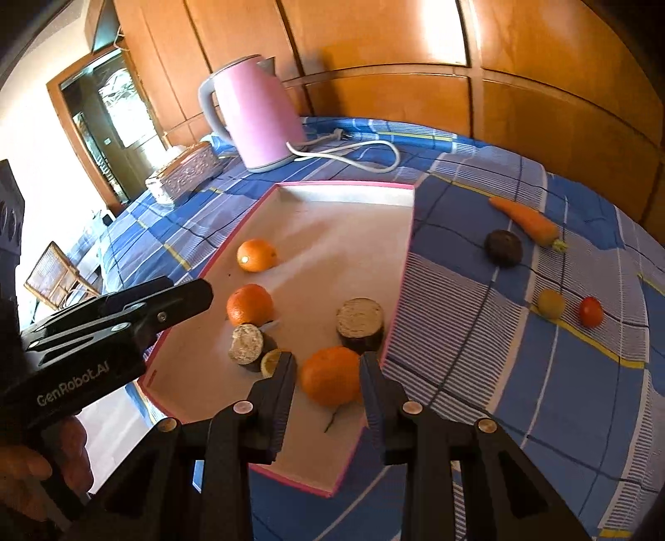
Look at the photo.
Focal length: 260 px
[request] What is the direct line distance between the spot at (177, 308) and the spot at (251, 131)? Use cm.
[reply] around 42.0 centimeters
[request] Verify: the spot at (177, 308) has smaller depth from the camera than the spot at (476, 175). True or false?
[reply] true
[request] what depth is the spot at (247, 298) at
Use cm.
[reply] around 19.4 centimeters
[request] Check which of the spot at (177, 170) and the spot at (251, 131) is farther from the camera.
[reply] the spot at (177, 170)
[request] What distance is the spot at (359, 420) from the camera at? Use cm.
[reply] around 15.1 centimeters
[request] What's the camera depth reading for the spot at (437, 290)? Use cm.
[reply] around 20.5 centimeters
